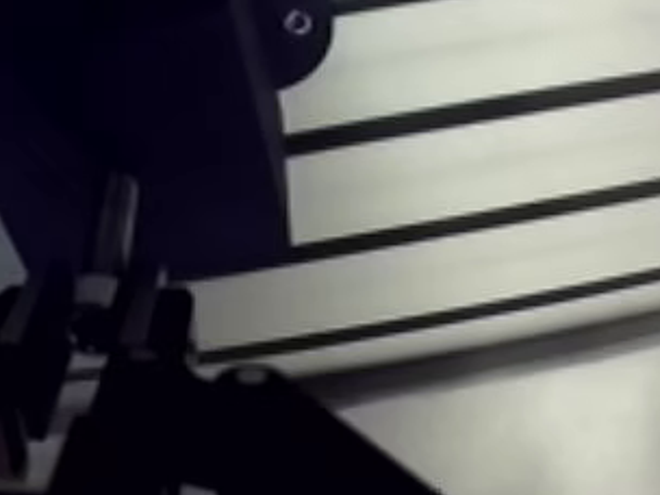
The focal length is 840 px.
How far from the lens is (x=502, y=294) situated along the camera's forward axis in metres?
0.34

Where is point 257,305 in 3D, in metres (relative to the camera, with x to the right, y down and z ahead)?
(-0.029, 0.023, 0.336)

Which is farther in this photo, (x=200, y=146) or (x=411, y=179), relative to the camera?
(x=411, y=179)

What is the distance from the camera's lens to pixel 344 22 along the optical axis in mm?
259

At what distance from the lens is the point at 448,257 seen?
12.94 inches

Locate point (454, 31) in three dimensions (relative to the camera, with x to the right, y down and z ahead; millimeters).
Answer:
(41, -70, 263)

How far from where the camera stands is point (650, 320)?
1.197 ft

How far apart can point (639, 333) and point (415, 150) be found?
0.495 ft

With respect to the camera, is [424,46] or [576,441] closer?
[424,46]

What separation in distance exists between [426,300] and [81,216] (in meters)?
0.17

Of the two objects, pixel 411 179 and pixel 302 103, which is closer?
pixel 302 103

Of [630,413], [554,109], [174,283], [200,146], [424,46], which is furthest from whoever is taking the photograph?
[630,413]

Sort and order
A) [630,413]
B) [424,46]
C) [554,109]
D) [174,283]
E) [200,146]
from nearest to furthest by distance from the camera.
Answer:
[200,146] < [174,283] < [424,46] < [554,109] < [630,413]

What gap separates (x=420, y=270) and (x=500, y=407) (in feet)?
0.30

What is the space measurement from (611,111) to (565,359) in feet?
0.41

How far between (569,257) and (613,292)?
0.04 m

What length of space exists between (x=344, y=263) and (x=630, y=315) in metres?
0.14

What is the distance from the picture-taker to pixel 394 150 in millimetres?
293

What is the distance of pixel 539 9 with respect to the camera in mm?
260

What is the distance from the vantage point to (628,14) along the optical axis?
0.864 ft

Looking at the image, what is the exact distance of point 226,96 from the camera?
192 millimetres

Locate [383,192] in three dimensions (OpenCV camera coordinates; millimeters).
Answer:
(19, -20, 304)

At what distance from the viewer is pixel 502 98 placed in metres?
0.29
